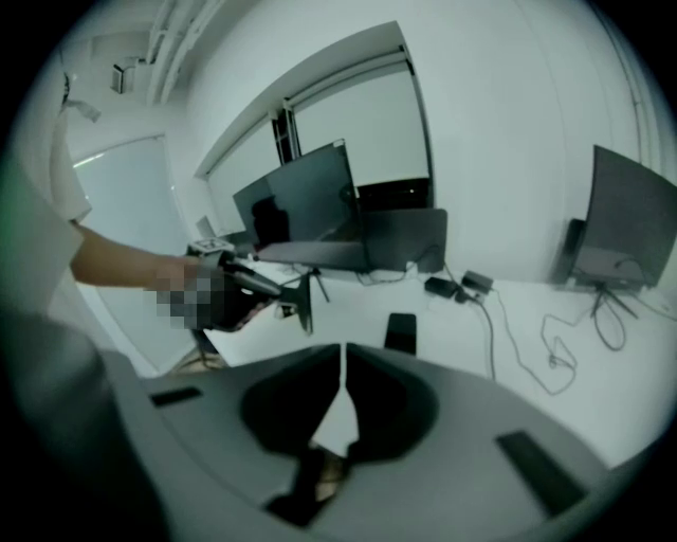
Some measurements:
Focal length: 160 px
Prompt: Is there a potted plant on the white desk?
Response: No, there is no potted plant on the desk.

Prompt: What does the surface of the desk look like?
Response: Plain white, no pattern

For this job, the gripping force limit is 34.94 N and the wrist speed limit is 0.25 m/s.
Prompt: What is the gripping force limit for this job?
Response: The gripping force limit is 34.94 N.

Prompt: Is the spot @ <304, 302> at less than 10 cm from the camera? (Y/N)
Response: N.

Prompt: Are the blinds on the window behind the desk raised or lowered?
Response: Mostly lowered

